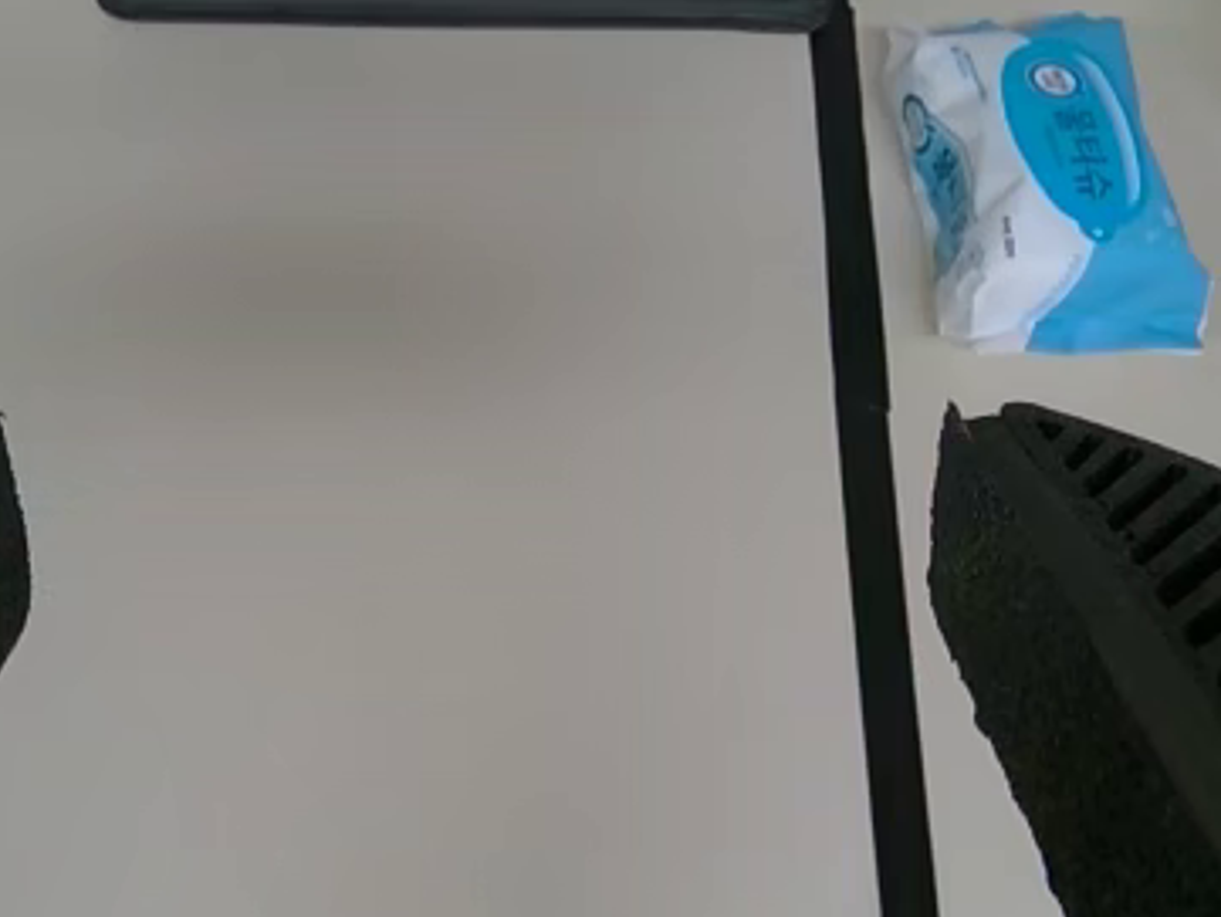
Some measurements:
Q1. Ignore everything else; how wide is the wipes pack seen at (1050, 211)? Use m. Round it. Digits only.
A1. 0.08

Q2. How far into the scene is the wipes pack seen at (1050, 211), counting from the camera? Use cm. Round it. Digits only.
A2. 44

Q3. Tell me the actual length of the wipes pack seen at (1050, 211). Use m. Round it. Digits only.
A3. 0.12

